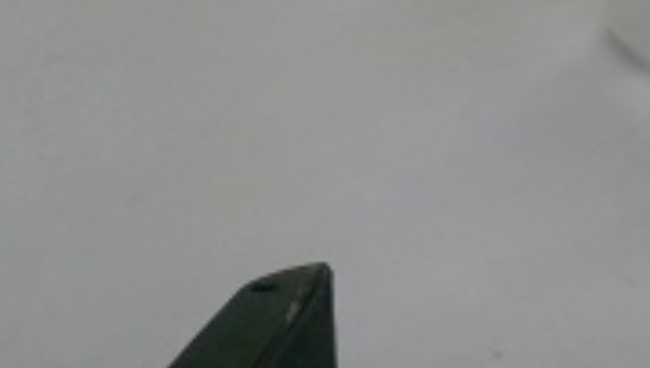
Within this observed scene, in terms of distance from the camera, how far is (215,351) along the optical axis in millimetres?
82

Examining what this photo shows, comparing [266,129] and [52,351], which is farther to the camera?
[266,129]

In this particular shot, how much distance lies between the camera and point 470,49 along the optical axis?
0.25 m

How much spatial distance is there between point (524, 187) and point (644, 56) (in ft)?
0.21

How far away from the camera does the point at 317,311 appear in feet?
0.31

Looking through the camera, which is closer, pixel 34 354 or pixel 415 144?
pixel 34 354

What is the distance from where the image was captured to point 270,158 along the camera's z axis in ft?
0.74

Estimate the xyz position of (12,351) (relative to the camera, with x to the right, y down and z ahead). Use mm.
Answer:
(-69, 38, 192)

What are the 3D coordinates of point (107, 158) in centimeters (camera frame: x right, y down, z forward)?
(-5.8, -0.6, 23.7)

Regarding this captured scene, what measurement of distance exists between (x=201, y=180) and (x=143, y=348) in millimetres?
54

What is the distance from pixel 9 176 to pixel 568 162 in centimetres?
15.2

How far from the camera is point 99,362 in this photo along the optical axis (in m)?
0.18

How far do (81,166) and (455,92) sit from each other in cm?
10.6

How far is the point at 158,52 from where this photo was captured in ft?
0.89

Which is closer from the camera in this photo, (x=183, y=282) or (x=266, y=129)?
(x=183, y=282)

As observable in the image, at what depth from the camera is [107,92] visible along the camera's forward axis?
26.1 cm

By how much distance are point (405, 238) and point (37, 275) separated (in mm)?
89

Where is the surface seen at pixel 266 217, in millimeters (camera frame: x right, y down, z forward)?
(-14, 9, 210)

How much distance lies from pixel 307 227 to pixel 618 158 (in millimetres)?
85

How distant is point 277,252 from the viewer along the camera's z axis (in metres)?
0.20

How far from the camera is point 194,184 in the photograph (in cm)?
22.4
